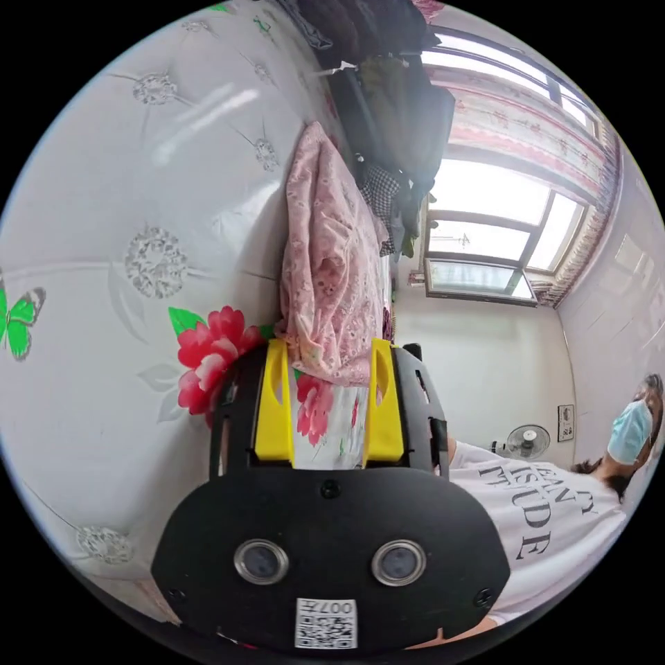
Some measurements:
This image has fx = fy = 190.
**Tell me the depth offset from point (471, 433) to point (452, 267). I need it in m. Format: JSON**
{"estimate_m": 0.31}

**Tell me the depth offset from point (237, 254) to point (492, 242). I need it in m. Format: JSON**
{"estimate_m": 1.42}

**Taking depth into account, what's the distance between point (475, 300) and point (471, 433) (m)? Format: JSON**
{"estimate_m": 1.39}

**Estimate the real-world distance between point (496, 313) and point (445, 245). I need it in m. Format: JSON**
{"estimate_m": 0.96}

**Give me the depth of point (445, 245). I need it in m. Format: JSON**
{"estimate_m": 1.80}

